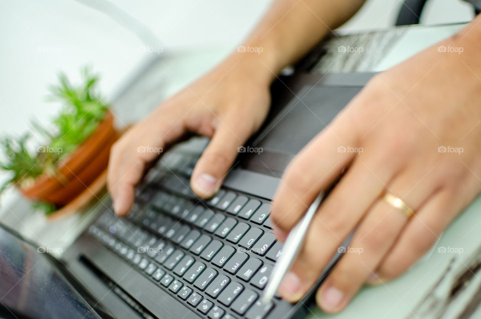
Question: What's the length of the vector from point (343, 94) to the terracotta pot at pixel (76, 168)? A rough figure will do.
Answer: 29 cm

Question: What's the length of the vector from the gold wedding ring at pixel (398, 204) to point (368, 186)? A rough figure will do.
Answer: 2 cm

Question: What's the length of the vector from the pen at pixel (290, 250) to point (242, 150)? A rough figure will do.
Answer: 17 cm

Question: the camera and the terracotta pot less than 120 cm apart? (Y/N)
Answer: Y

Question: Report the depth value at the pen. A rough figure will do.
Answer: 29 cm

Question: Check: the gold wedding ring nearer than 20 cm to camera? (Y/N)
Answer: N

